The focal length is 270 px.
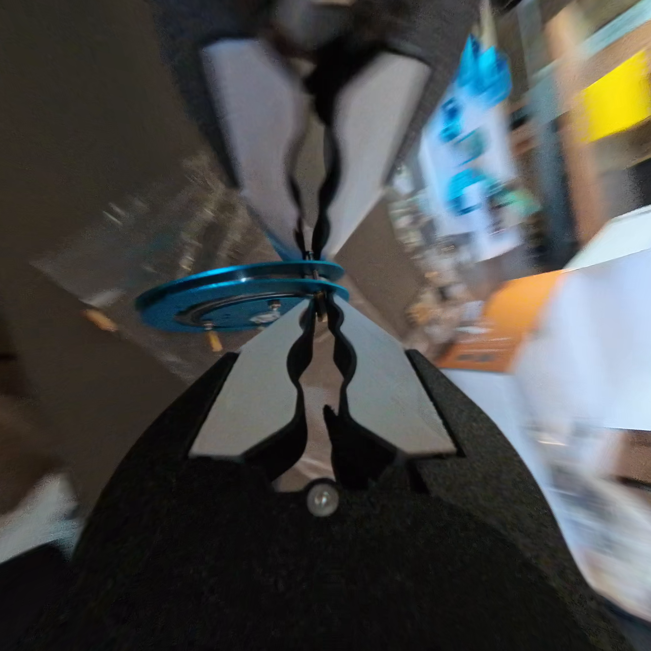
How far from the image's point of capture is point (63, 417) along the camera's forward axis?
0.538 ft

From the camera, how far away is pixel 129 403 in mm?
182

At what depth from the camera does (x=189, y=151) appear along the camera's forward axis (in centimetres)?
21.0

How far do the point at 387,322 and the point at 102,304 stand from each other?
259 millimetres

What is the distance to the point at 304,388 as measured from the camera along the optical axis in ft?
0.830

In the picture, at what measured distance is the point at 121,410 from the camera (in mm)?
179

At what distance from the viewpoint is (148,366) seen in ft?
0.619

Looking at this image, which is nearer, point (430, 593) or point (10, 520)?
point (430, 593)

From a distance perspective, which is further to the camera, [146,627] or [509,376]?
[509,376]

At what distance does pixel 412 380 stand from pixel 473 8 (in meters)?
0.105

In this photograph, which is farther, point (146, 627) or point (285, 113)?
point (285, 113)

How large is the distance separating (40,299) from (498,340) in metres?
0.428

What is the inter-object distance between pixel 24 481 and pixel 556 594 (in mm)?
299

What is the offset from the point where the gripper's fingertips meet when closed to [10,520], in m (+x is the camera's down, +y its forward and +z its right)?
(0.155, 0.043, -0.225)

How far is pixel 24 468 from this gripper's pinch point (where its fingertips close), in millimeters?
245

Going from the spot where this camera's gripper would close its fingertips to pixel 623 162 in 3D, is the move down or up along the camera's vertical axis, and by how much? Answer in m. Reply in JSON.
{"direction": "up", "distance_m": 0.721}

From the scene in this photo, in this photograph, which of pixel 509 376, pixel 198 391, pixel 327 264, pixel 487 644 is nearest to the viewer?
pixel 487 644

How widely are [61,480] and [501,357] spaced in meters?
0.391

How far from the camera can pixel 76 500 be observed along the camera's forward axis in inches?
6.51

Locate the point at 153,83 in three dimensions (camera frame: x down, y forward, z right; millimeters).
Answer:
(-177, 199, -126)

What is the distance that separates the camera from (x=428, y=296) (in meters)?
0.361

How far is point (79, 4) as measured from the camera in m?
0.177

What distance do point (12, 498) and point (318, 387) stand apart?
0.755 feet

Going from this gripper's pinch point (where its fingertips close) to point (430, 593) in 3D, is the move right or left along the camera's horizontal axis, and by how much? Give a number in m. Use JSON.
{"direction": "right", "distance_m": 0.017}

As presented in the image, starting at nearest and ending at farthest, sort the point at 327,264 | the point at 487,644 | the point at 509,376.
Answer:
the point at 487,644 < the point at 327,264 < the point at 509,376

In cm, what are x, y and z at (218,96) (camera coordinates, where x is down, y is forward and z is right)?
(-6.9, 8.2, -3.2)

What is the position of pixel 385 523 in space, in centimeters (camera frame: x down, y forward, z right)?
(3.5, 4.8, 1.1)
